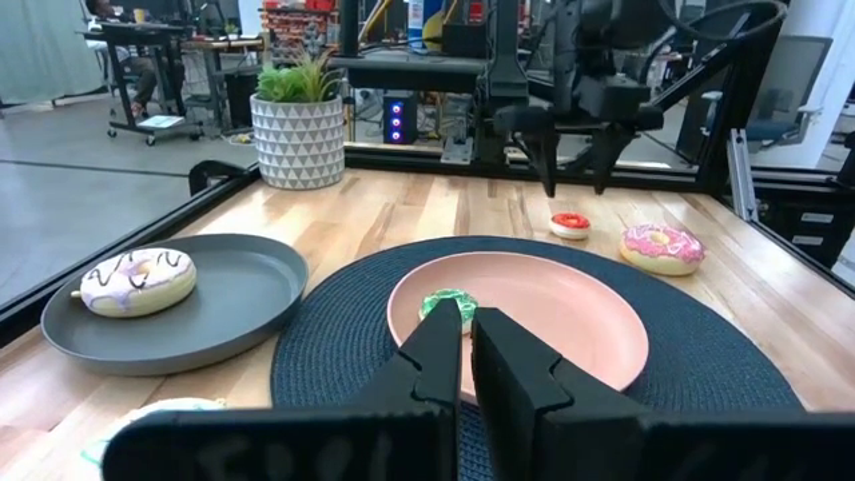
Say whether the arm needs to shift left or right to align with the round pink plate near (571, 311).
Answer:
Looks like right.
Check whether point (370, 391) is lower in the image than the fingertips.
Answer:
Yes.
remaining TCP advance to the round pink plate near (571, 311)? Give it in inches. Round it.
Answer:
9 in along the approach axis.
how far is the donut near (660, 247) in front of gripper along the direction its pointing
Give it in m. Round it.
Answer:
0.36 m more.
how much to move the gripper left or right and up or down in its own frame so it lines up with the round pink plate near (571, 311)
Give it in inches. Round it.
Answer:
It's 4 in right and 5 in down.
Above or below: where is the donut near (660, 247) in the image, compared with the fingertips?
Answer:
The donut near (660, 247) appears above the fingertips in the image.
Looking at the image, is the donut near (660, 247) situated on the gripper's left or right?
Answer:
Confirmed: right.
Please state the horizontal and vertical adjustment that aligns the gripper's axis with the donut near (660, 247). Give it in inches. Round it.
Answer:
The gripper should go 10 in right and 4 in down.
